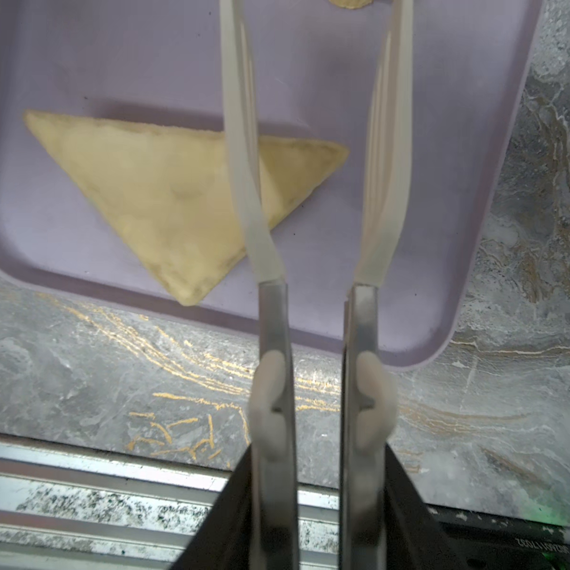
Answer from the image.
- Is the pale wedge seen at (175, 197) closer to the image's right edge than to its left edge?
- no
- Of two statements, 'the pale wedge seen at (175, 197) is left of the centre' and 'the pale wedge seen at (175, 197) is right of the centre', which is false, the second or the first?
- the second
